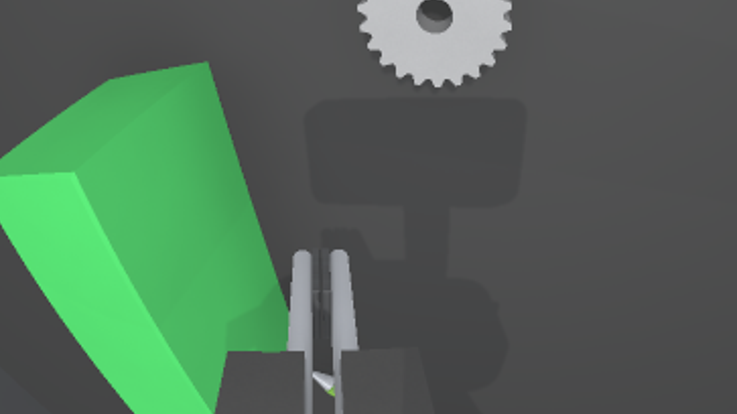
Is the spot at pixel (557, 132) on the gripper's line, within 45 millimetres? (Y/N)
N.

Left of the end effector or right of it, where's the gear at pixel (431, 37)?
Right.

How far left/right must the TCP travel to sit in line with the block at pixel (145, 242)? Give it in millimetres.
50 millimetres to the left.

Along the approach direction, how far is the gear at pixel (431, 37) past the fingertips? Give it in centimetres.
0.9 centimetres.

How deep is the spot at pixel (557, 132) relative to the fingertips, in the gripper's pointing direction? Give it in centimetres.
1.6 centimetres.

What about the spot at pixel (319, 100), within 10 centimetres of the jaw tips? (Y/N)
Y.

